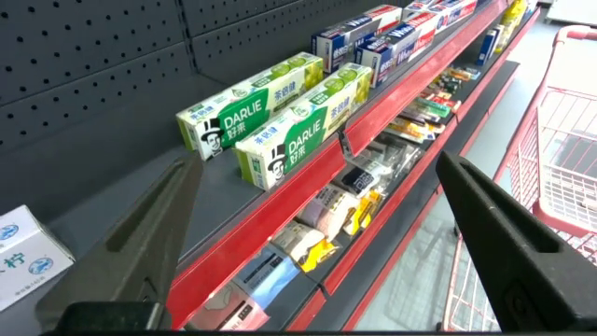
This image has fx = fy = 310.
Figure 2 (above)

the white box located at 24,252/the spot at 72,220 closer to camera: the white box located at 24,252
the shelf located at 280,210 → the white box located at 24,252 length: 21.7 cm
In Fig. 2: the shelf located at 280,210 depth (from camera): 33.0 cm
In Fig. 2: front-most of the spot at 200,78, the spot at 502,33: the spot at 200,78
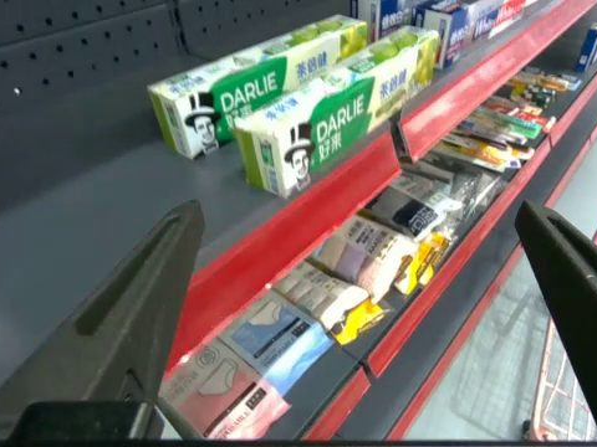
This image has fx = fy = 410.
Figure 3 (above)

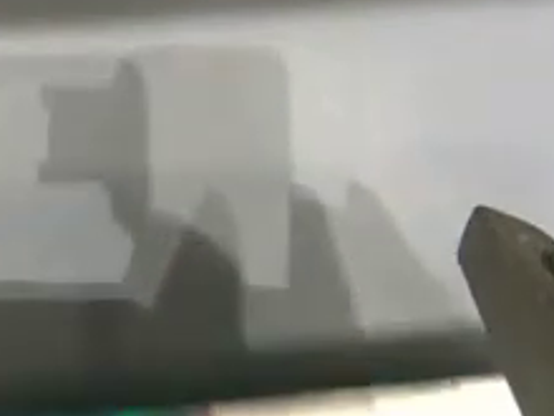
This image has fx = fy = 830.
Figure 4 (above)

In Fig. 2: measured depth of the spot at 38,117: 40.0 cm
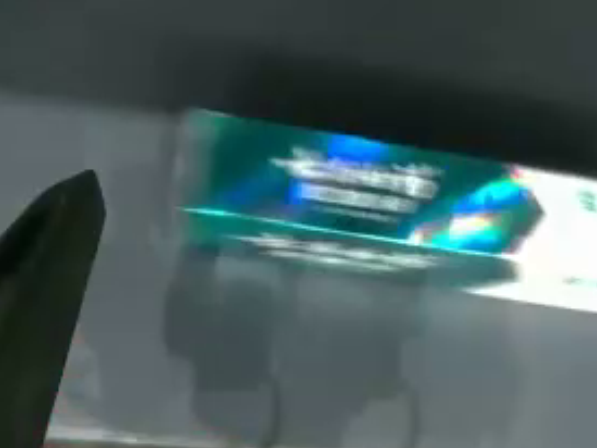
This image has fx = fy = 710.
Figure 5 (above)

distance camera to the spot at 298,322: 28.8 cm
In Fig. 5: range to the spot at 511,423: 28.6 cm
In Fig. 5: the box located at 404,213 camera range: 25.9 cm
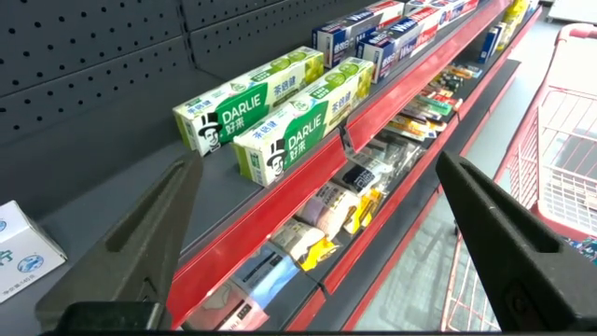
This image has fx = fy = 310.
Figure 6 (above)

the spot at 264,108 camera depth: 38.5 cm
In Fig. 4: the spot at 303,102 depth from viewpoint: 23.8 cm
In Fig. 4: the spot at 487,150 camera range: 24.7 cm
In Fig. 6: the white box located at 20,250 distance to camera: 23.7 cm
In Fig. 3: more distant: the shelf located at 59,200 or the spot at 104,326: the shelf located at 59,200
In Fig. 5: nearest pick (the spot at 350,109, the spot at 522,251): the spot at 522,251
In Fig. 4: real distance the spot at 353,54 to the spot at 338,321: 7.7 cm
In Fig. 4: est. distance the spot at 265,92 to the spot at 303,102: 1.1 cm
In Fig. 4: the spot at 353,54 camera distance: 24.7 cm
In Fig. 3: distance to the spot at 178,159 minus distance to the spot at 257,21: -24.4 cm
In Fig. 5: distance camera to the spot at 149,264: 28.8 cm
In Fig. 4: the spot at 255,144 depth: 23.1 cm
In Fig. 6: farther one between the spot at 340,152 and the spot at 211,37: the spot at 211,37
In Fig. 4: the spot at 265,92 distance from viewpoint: 23.7 cm
